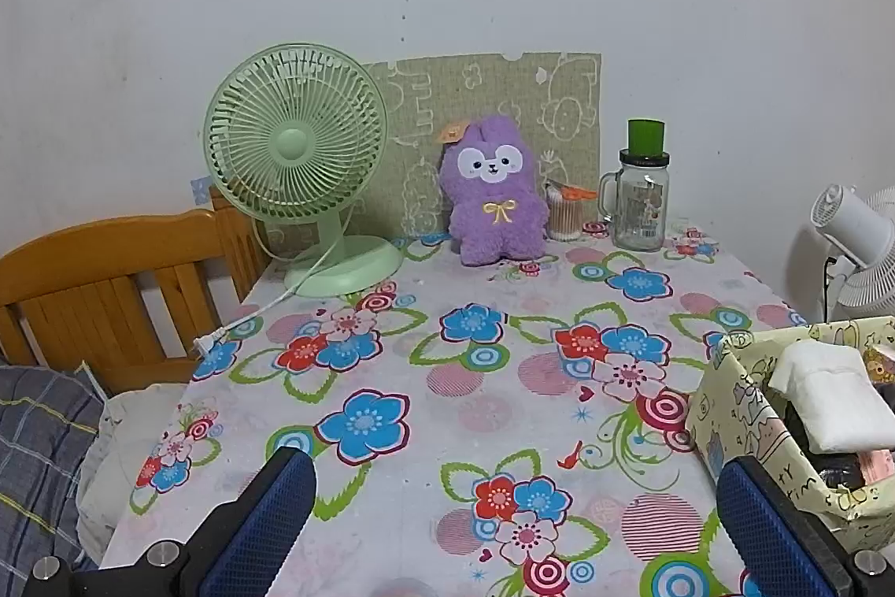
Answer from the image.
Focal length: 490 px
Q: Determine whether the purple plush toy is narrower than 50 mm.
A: nope
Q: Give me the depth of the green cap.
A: 620 mm
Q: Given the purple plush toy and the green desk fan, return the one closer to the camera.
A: the green desk fan
